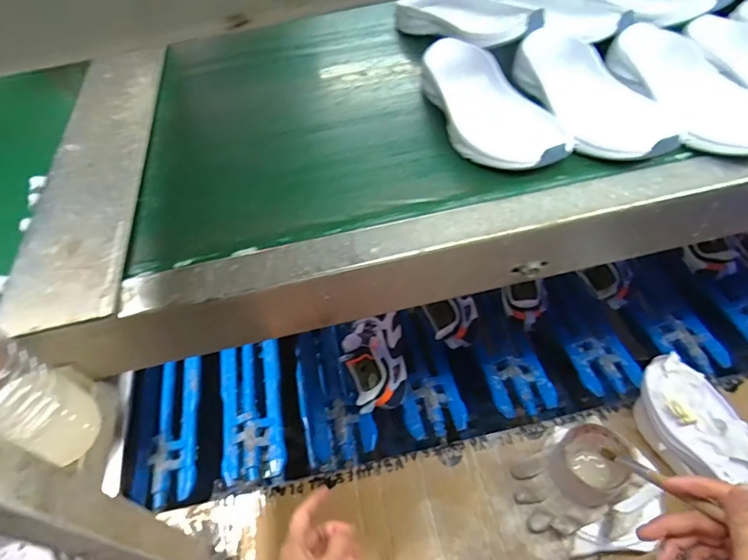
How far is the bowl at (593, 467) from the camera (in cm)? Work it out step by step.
Opposite edges: (561, 439), (622, 492)
Real size ≈ 10.0 cm
Size in pixels = √((622 − 561)² + (492 − 439)²) = 81 px
Focal length ≈ 470 px
Depth = focal length × real size ÷ size in pixels = 470 × 10.0 ÷ 81 = 58.0 cm
